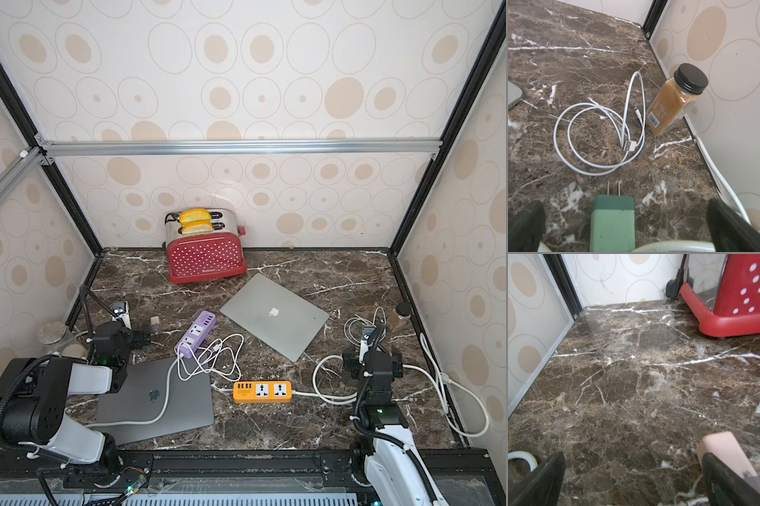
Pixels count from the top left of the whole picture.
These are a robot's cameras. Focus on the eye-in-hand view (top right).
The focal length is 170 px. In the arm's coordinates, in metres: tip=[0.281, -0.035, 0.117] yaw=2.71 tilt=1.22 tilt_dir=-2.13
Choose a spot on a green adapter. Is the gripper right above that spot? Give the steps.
Green adapter: at (612, 229)
Where the gripper would land: (595, 233)
Error right in the picture ≈ 0.015 m
Error up in the picture ≈ 0.004 m
Picture right, in the arm's axes = (cos(yaw), sin(yaw)) = (cos(2.71), sin(2.71)) = (-0.908, 0.418)
Picture up, in the arm's axes = (-sin(yaw), cos(yaw)) = (-0.418, -0.908)
Move = error right * picture right + error up * picture up = 0.015 * (-0.908, 0.418) + 0.004 * (-0.418, -0.908) = (-0.015, 0.003) m
New position = tip + move = (0.281, -0.035) + (-0.015, 0.003) = (0.266, -0.032) m
Distance to move = sqrt((-0.015)^2 + 0.003^2) = 0.015 m
Lined up (within 0.02 m)? 0.015 < 0.02, so yes
